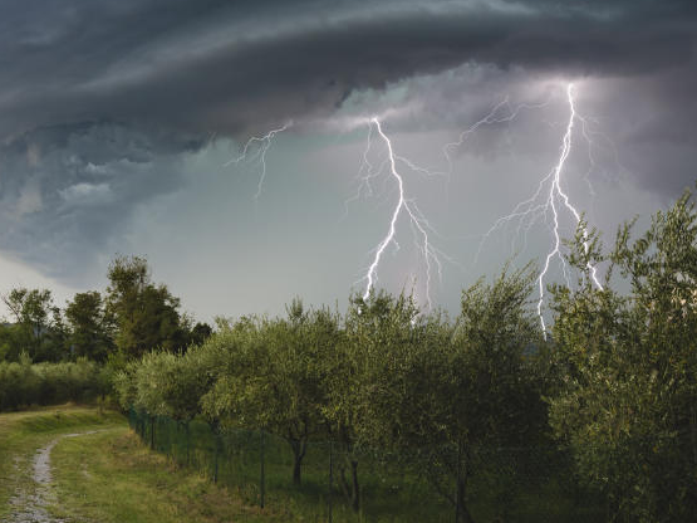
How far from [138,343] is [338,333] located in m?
57.3

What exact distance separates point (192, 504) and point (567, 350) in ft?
45.0

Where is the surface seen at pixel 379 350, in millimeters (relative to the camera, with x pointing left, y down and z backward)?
(-831, 2449, -19035)

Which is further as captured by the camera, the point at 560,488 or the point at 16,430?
the point at 16,430

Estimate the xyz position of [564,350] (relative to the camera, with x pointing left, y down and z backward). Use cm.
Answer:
(-537, 222, -1743)

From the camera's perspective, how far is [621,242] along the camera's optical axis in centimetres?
1662

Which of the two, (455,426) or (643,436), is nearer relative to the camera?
(643,436)

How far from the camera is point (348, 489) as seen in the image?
2366 cm

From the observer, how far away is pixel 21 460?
36339 millimetres

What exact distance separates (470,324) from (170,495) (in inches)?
556

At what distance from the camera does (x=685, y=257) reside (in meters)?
16.0

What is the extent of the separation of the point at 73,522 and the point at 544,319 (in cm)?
1507

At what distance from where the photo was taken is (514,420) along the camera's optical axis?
18774 mm

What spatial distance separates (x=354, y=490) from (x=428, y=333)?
18.3 ft

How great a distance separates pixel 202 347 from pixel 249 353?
9699mm

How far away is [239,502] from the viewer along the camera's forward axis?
22807mm

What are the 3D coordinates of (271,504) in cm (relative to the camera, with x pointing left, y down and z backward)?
(242, 754, -2139)

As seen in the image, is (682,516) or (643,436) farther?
(682,516)

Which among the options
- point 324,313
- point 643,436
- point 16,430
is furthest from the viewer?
point 16,430

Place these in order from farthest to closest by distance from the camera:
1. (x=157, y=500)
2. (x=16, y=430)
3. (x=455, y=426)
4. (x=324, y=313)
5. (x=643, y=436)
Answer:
1. (x=16, y=430)
2. (x=324, y=313)
3. (x=157, y=500)
4. (x=455, y=426)
5. (x=643, y=436)

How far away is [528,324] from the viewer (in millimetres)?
18772

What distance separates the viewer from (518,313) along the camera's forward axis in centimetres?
1867

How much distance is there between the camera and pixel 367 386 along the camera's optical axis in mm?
18691
